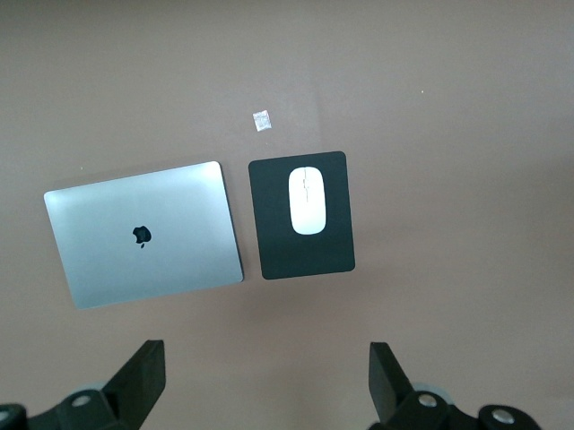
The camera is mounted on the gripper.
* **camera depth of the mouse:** 0.587m.
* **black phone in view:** No.
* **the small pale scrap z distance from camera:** 0.569m.
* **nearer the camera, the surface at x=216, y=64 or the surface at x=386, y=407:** The surface at x=386, y=407.
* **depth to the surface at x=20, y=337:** 0.628m.
